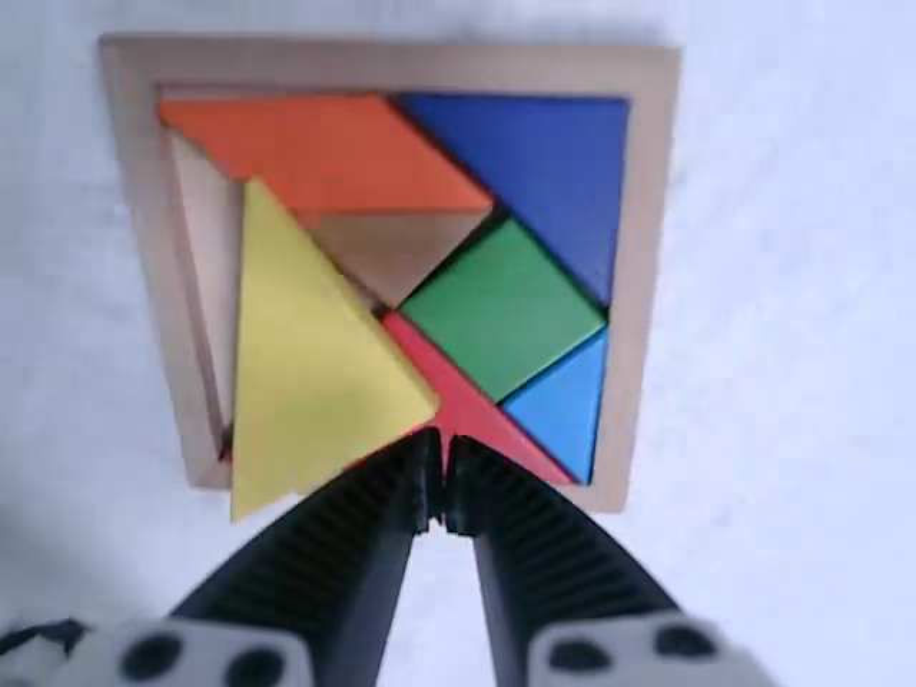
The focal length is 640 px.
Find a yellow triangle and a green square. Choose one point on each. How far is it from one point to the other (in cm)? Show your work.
Yellow triangle: pixel (329, 390), depth: about 16.4 cm
Green square: pixel (504, 311), depth: about 15.6 cm
Offset in the image plane: about 4.8 cm
Depth offset = 16.4 - 15.6 = 0.8 cm
Distance = sqrt(offset in the image plane^2 + depth offset^2) = sqrt(4.8^2 + 0.8^2) = 4.9 cm
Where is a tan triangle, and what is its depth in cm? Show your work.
Position in the image: (390, 251)
Edge pixels: (393, 214), (395, 306)
Size in the image = sqrt((395 - 393)^2 + (306 - 214)^2) = 92 px
True size: about 2.2 cm
Depth = focal length * true size / size in the image = 640 * 2.2 / 92 = 15.3 cm
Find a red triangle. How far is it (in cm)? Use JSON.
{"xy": [465, 414], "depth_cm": 16.8}
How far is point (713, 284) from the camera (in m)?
0.152
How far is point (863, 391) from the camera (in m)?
0.160
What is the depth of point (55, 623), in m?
0.224
